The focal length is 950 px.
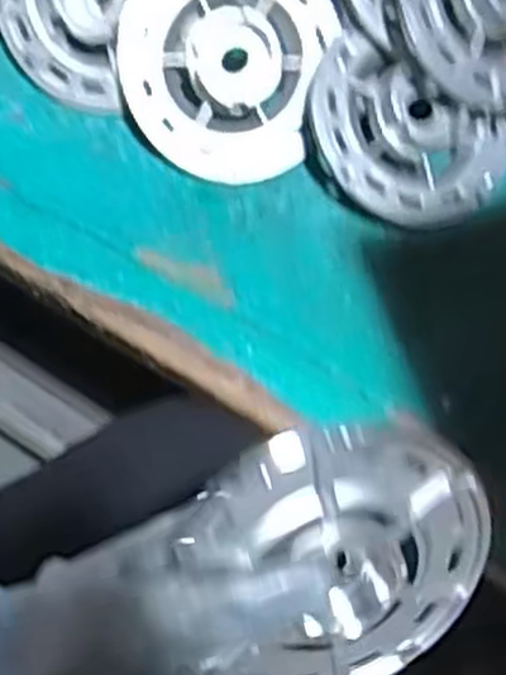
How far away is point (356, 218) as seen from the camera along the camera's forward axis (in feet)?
1.645

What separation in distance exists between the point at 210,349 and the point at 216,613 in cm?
22.2

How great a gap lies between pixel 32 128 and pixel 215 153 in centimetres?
10.1

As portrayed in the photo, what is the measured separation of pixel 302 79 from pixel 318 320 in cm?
12.5

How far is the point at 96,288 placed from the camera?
0.484 metres

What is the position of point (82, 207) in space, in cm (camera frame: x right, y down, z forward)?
(-8.8, -6.6, 50.1)

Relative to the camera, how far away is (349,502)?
0.942ft

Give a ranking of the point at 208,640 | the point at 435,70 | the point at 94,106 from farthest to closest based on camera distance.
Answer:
the point at 94,106 > the point at 435,70 > the point at 208,640

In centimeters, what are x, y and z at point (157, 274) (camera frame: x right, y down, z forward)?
(-4.9, -3.1, 49.0)

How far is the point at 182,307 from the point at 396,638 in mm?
217

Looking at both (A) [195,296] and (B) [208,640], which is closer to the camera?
(B) [208,640]

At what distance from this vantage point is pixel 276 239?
0.499 metres

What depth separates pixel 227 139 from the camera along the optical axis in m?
0.508

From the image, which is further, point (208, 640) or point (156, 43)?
point (156, 43)

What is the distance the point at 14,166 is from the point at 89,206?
0.050 m

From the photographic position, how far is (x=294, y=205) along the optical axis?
50.7 cm

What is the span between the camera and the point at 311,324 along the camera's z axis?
0.478 metres

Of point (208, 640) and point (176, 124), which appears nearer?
point (208, 640)

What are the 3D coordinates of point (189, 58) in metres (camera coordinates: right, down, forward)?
(-0.032, -0.136, 0.490)

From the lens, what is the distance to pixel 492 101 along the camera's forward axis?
489 millimetres

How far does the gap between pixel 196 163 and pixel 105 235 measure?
6.0 centimetres

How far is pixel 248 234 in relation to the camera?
1.643 ft

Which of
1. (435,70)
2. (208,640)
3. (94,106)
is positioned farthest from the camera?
(94,106)
